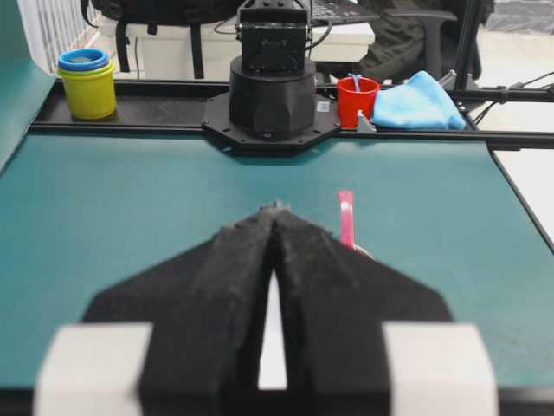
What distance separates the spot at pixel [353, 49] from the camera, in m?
1.368 m
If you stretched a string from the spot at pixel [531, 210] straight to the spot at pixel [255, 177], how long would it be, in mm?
320 mm
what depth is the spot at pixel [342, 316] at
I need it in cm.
6.4 cm
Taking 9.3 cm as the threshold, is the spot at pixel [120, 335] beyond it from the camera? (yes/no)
no
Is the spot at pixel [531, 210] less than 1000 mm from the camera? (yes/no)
yes
